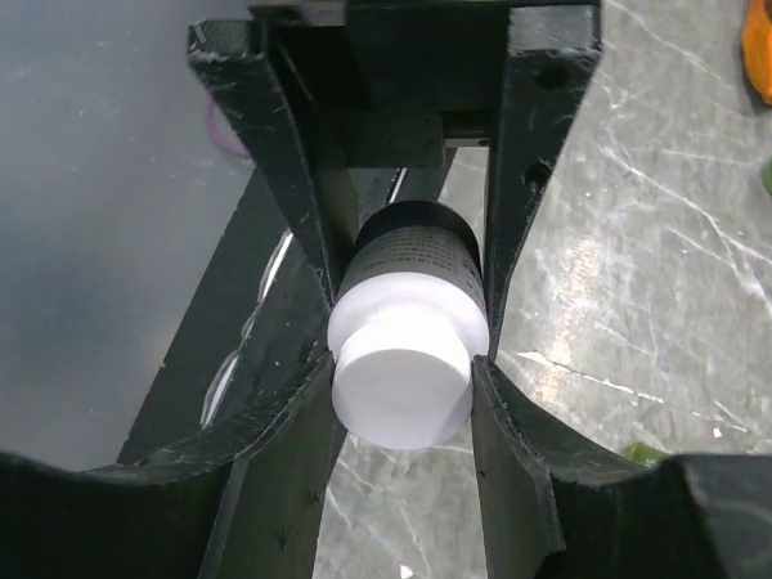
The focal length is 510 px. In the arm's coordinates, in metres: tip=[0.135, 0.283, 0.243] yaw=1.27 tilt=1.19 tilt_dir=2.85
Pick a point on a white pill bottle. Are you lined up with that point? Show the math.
White pill bottle: pixel (407, 333)
Where the gripper would land if it went straight down: (403, 368)
Offset right in the image ≈ 0.003 m
Offset up in the image ≈ 0.005 m
Image right, in the arm's axes = (cos(yaw), sin(yaw)) = (cos(1.27), sin(1.27)) = (0.296, 0.955)
Image up, in the arm's axes = (-sin(yaw), cos(yaw)) = (-0.955, 0.296)
Move = offset right * image right + offset up * image up = 0.003 * (0.296, 0.955) + 0.005 * (-0.955, 0.296) = (-0.004, 0.004) m
Goal = tip + move = (0.135, 0.283) + (-0.004, 0.004) = (0.131, 0.287) m
Length of the move = sqrt((-0.004)^2 + 0.004^2) = 0.006 m
Lined up (within 0.02 m)? 0.006 < 0.02, so yes
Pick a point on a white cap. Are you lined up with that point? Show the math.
White cap: pixel (402, 389)
Where the gripper would land if it went straight down: (403, 368)
Offset right in the image ≈ 0.001 m
Offset up in the image ≈ -0.008 m
Image right, in the arm's axes = (cos(yaw), sin(yaw)) = (cos(1.27), sin(1.27)) = (0.296, 0.955)
Image up, in the arm's axes = (-sin(yaw), cos(yaw)) = (-0.955, 0.296)
Move = offset right * image right + offset up * image up = 0.001 * (0.296, 0.955) + (-0.008) * (-0.955, 0.296) = (0.008, -0.001) m
Goal = tip + move = (0.135, 0.283) + (0.008, -0.001) = (0.143, 0.282) m
Length of the move = sqrt(0.008^2 + (-0.001)^2) = 0.008 m
Lined up (within 0.02 m)? 0.008 < 0.02, so yes
